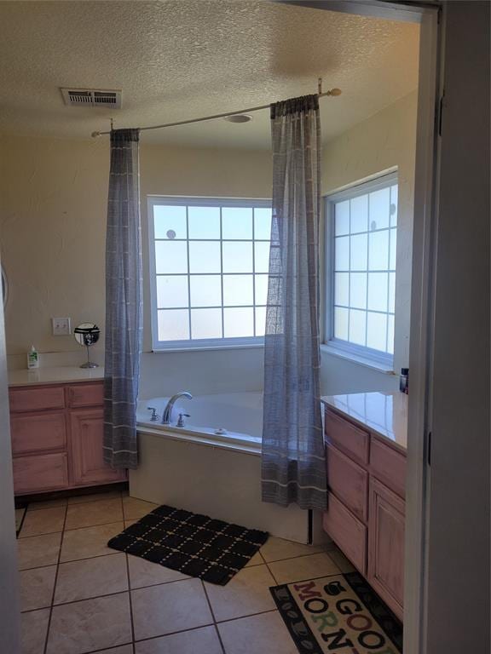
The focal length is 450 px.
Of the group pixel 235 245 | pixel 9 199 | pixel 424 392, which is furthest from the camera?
pixel 235 245

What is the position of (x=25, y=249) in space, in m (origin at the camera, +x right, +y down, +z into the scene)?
(-1.56, -0.55, 3.19)

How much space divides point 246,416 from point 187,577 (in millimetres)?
1420

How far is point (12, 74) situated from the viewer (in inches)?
83.3

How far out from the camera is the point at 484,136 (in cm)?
87

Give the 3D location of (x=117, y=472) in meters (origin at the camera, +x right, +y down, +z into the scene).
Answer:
(-0.84, 0.95, 2.96)

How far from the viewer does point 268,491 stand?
2.38m

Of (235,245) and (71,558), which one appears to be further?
(235,245)

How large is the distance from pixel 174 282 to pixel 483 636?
9.98 ft

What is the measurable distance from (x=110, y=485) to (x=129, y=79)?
246 cm

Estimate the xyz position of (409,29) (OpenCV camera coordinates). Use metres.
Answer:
(0.64, -1.16, 1.77)

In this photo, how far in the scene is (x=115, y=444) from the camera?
9.32 feet

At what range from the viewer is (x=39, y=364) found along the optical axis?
3240mm

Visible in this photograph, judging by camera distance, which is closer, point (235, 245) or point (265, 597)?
point (265, 597)

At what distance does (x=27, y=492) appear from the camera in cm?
285

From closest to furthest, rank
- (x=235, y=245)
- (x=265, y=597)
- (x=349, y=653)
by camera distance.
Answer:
(x=349, y=653)
(x=265, y=597)
(x=235, y=245)

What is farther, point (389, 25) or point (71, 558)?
point (71, 558)

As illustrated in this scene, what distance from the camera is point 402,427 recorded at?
1.81 meters

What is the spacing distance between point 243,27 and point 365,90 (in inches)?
34.8

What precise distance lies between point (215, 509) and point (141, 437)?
2.12 ft

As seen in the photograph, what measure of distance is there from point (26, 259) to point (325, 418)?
2356 mm

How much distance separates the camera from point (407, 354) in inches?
98.4

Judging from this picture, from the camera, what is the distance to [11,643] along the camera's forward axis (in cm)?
112
